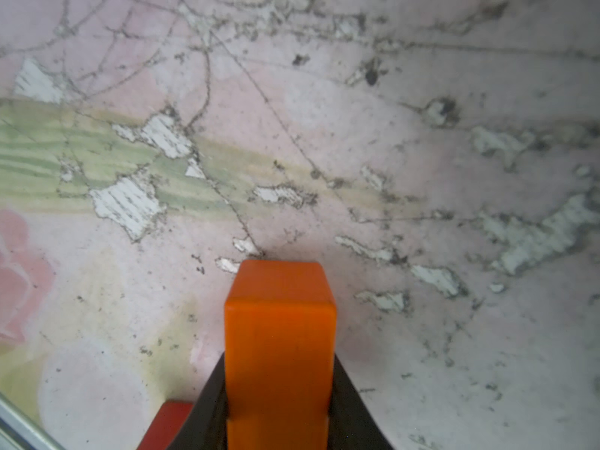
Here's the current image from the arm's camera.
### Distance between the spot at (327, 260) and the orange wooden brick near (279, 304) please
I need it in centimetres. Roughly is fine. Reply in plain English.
Straight-line distance, the spot at (327, 260) to the orange wooden brick near (279, 304): 3 cm.

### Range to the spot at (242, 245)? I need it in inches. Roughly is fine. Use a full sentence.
Along the camera's viewing axis, the spot at (242, 245) is 4 in out.

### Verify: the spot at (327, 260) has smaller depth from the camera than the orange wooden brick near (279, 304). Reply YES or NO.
NO

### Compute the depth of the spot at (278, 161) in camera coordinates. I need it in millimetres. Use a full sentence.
In camera coordinates, the spot at (278, 161) has a depth of 86 mm.

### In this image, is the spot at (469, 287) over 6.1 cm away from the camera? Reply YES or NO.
YES

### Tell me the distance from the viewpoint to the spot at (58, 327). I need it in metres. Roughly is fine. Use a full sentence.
The spot at (58, 327) appears at a camera distance of 0.10 m.

